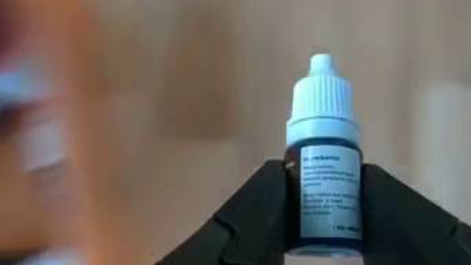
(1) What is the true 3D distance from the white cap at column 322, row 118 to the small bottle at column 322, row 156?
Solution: 0.9 centimeters
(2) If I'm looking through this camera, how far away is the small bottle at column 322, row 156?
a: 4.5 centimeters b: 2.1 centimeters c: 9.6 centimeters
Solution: c: 9.6 centimeters
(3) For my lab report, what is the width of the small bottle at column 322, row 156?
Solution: 1.6 centimeters
